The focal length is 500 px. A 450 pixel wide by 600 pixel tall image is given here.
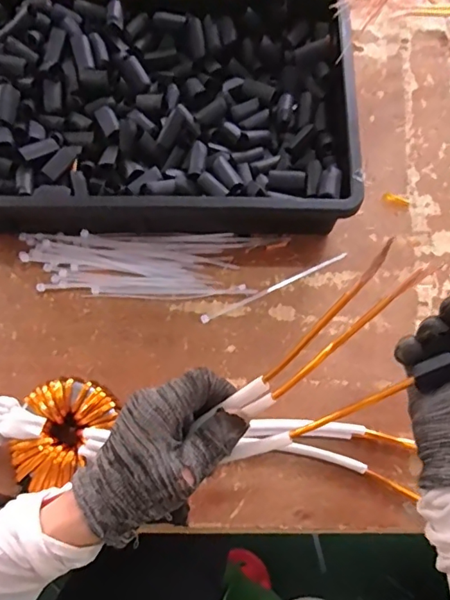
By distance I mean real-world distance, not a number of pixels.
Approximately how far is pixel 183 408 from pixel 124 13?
40.1 cm

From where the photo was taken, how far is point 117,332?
1.455ft

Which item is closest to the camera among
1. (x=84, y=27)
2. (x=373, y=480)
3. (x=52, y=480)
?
(x=52, y=480)

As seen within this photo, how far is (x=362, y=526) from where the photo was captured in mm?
373

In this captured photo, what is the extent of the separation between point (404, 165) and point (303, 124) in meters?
0.11

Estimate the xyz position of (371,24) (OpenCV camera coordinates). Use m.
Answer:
(0.158, -0.294, 0.583)

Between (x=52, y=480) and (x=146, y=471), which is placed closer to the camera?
(x=146, y=471)

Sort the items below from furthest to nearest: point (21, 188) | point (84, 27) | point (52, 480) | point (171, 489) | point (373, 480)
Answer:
point (84, 27) → point (21, 188) → point (373, 480) → point (52, 480) → point (171, 489)

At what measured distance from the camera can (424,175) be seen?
1.662ft

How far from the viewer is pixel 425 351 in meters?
0.31

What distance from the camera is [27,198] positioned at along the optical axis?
42.4 cm

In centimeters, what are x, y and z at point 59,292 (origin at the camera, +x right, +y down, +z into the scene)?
(-15.0, -0.6, 45.5)

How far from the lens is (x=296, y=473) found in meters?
0.39

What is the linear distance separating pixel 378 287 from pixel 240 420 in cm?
21.2

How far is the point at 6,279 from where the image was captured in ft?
1.52

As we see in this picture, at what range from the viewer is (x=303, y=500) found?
38.0 centimetres

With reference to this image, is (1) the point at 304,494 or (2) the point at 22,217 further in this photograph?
(2) the point at 22,217

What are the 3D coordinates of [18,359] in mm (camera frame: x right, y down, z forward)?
(-180, 53, 432)

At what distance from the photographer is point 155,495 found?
29.1 centimetres

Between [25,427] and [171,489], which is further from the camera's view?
[25,427]

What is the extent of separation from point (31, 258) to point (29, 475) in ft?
0.67

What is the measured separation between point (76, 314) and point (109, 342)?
0.133 feet

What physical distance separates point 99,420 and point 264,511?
0.484 ft
